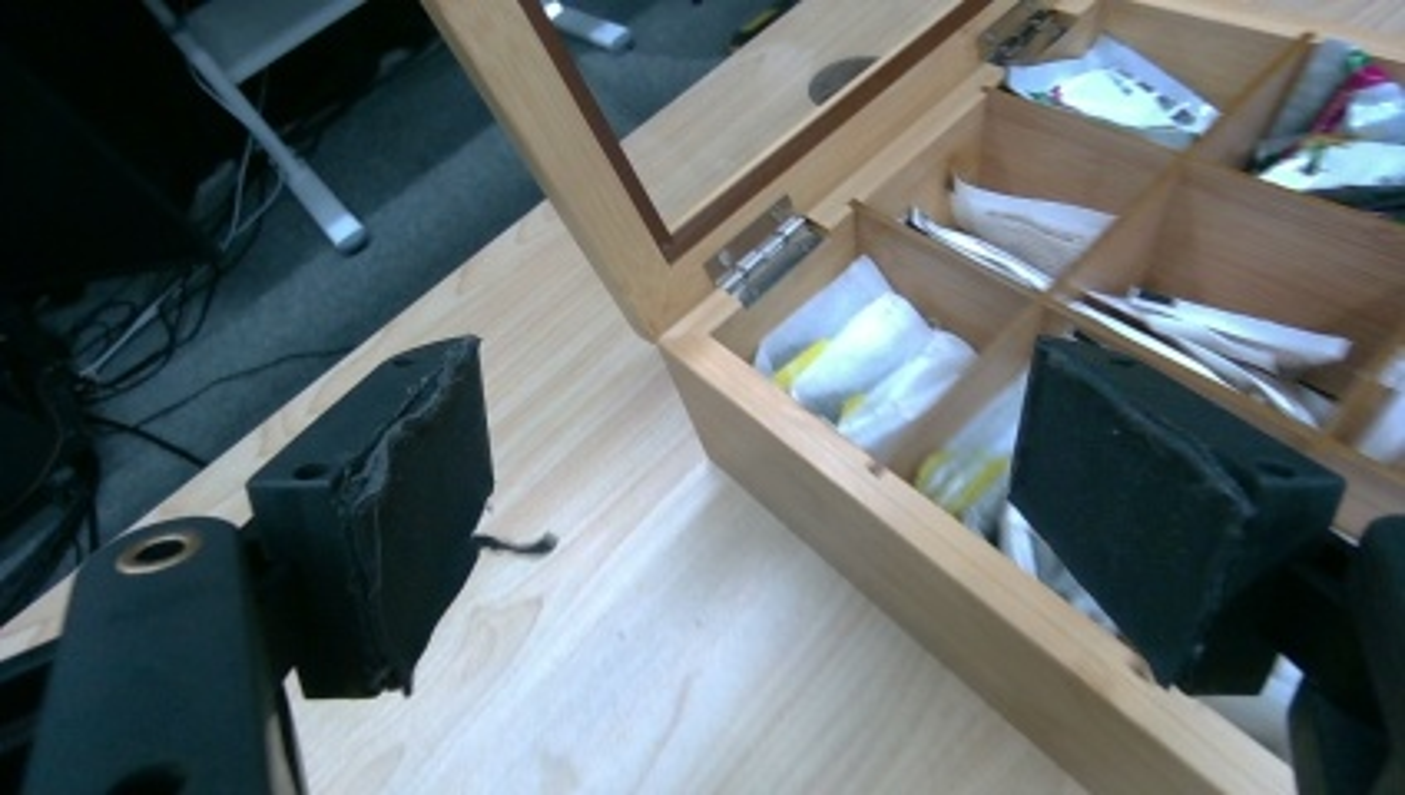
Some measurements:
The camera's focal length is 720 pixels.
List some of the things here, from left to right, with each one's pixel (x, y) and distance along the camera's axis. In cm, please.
grey metal table leg: [329, 213]; 155.1 cm
white paper packet: [823, 316]; 24.3 cm
wooden compartment box: [856, 114]; 24.1 cm
white paper packet: [876, 422]; 22.1 cm
white paper packet: [889, 332]; 23.5 cm
white paper packet: [965, 475]; 19.8 cm
white paper packet: [975, 250]; 24.8 cm
white paper packet: [1022, 544]; 17.7 cm
white paper packet: [1048, 236]; 24.4 cm
white paper packet: [1108, 81]; 26.2 cm
white paper packet: [1360, 163]; 21.8 cm
white paper packet: [1383, 442]; 19.1 cm

